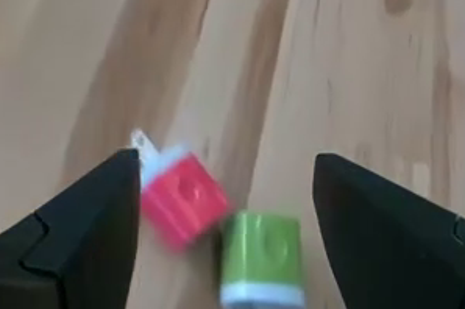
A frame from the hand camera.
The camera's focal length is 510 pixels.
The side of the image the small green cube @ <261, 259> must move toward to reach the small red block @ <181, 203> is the left.
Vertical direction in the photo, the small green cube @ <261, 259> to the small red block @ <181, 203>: up.
